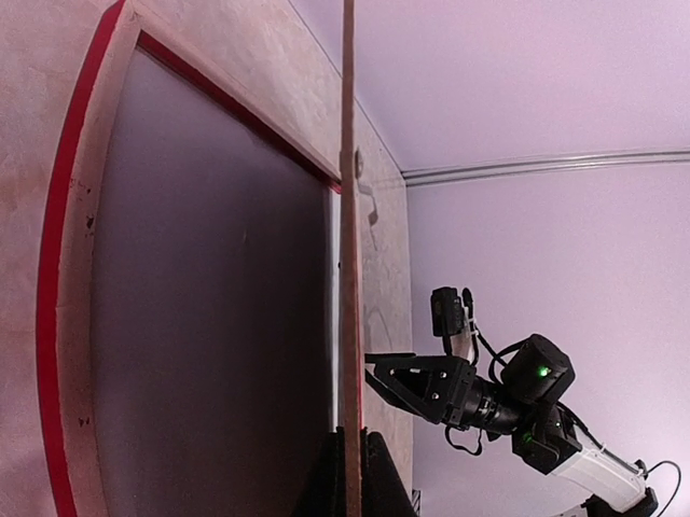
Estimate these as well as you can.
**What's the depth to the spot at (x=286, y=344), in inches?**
11.2 in.

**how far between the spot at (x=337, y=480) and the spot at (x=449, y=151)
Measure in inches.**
30.6 in.

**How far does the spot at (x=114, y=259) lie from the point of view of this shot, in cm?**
14.9 cm.

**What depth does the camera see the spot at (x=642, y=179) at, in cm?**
68.8 cm.

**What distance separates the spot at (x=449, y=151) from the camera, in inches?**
30.0 in.

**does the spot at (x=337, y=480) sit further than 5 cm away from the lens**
Yes.

